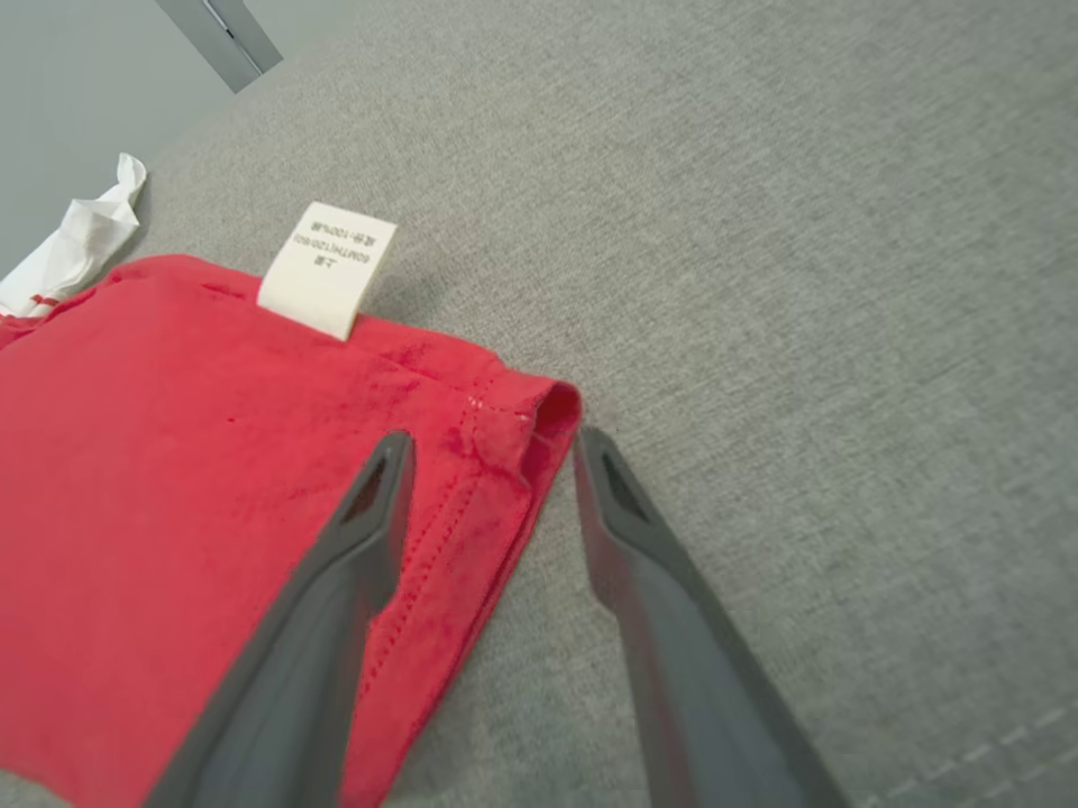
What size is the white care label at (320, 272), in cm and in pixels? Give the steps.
Physical size ~ 3.1 cm
Edge pixels: (299, 321), (348, 211)
Size in pixels = sqrt((348 - 299)**2 + (321 - 211)**2) = 120 px
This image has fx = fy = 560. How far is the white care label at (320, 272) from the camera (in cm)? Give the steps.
Distance from the camera = focal length * physical size / size in pixels = 560 * 3.1 / 120 = 14.5 cm
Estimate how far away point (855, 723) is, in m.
0.085
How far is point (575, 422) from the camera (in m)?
0.118
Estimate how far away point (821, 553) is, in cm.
9.4
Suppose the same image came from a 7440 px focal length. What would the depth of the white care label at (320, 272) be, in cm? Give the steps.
Distance from the camera = focal length * physical size / size in pixels = 7440 * 3.1 / 120 = 192.2 cm
